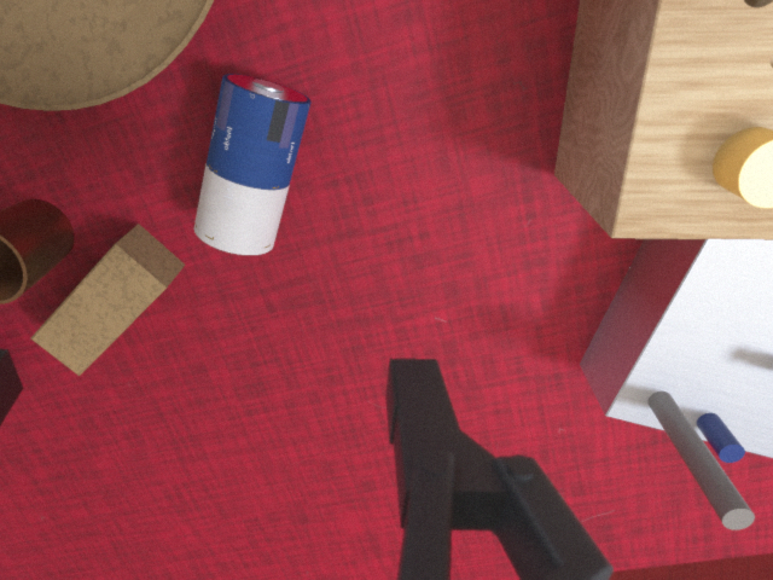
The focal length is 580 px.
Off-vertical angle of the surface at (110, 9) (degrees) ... 90
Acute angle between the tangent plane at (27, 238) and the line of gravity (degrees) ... 1
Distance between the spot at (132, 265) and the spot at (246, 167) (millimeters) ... 69
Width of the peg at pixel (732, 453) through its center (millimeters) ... 9
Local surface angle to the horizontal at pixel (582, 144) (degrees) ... 90
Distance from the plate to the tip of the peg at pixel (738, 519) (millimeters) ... 59
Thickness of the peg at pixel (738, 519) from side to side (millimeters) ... 9
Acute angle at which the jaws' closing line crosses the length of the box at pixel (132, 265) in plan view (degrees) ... 46
